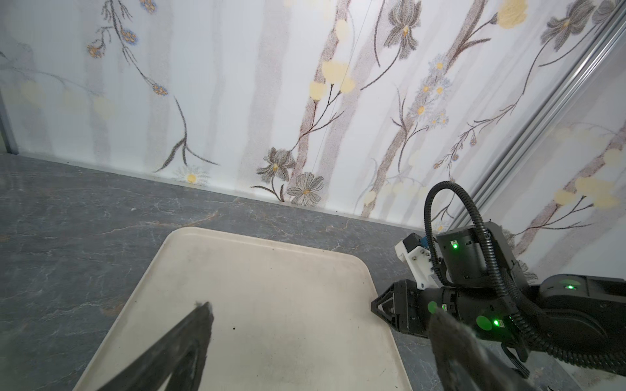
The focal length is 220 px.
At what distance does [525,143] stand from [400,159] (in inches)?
15.40

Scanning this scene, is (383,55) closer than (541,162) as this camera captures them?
Yes

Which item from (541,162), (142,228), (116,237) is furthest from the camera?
(541,162)

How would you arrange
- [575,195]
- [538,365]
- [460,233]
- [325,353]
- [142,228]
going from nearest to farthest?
1. [460,233]
2. [325,353]
3. [142,228]
4. [538,365]
5. [575,195]

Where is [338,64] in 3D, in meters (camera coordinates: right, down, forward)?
(0.041, -0.266, 0.480)

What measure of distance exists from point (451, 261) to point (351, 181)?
0.39 metres

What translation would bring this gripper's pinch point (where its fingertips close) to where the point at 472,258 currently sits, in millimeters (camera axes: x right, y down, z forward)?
(175, 19, 156)

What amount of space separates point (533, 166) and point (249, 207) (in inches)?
32.17

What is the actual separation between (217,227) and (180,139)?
212 mm

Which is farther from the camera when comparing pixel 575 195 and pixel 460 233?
pixel 575 195

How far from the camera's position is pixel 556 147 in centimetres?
61.0

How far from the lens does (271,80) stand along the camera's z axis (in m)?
0.47

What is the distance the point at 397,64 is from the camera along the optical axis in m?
0.51

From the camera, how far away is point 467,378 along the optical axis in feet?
0.23

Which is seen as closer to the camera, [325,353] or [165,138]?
[325,353]

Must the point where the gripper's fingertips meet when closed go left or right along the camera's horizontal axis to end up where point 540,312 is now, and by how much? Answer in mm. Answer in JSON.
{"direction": "right", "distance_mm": 204}

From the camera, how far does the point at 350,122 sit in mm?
552

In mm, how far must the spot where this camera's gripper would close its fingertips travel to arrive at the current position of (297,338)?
264

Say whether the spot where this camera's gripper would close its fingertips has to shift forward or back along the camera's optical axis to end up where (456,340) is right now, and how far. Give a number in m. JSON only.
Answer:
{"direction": "back", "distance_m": 0.019}

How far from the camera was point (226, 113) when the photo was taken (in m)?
0.48

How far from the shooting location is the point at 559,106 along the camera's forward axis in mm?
606

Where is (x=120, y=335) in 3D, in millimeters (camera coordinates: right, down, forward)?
(-229, 152, 250)

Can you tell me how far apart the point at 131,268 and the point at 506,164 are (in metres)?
0.96

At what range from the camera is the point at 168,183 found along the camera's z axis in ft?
1.65

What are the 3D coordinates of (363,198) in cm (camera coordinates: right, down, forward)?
(13.3, 1.5, 67.8)

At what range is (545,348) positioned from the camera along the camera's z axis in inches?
7.71

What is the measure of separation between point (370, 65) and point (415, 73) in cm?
12.0
